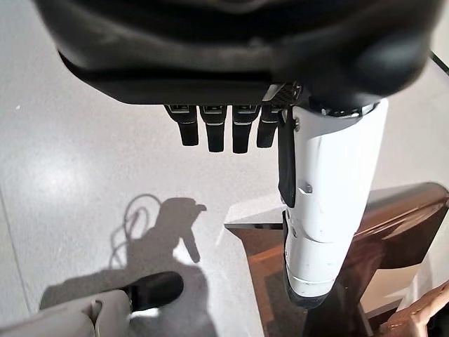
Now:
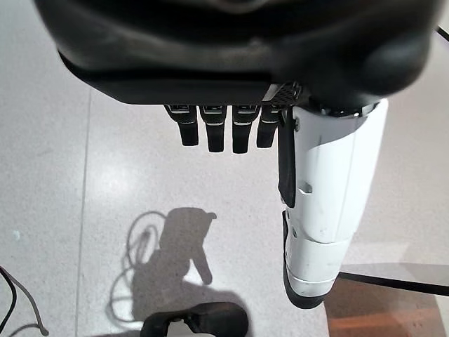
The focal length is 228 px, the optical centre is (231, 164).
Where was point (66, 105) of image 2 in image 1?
out of view
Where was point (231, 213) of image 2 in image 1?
[158, 196]
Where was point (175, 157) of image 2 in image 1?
[93, 158]
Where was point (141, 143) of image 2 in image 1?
[53, 152]
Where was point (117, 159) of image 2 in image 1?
[32, 173]
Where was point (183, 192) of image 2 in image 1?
[108, 189]
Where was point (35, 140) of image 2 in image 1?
out of view
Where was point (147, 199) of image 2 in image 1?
[73, 204]
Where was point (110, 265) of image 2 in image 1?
[52, 271]
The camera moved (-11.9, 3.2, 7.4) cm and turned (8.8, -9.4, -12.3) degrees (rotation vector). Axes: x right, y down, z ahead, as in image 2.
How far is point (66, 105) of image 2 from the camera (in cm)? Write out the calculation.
In image 1: out of view, so can't triangulate
Estimated depth ≈ 60.4 cm
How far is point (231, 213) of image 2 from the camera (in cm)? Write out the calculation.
In image 1: (158, 196)
Lens distortion: small
Corrected for the turn = (158, 196) rotated by (-8.8, 9.4, 12.3) degrees = (187, 218)
Parallax in x = 187 - 231 = -44 px
Pixels from centre = 187 - 231 = -44 px
Depth = (focal length * move right - pixels from centre * move ahead) / parallax = (228 * (-11.9) - (-44) * 7.4) / (-44) = (-2713.2 - (-325.6)) / (-44) = -2387.6 / (-44) = 54.3 cm
